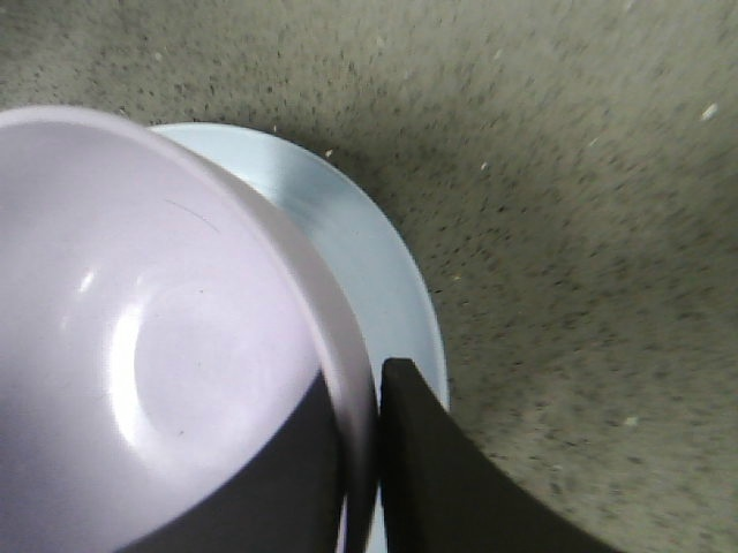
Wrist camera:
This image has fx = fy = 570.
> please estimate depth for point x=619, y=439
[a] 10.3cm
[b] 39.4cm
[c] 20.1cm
c
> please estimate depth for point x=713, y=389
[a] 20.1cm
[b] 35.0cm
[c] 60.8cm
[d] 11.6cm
a
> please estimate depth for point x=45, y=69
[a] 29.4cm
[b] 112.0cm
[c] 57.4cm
a
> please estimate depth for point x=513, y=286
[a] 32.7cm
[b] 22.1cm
b
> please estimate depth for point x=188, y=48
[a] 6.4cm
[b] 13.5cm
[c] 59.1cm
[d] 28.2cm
d
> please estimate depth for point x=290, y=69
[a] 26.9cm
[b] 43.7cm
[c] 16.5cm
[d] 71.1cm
a
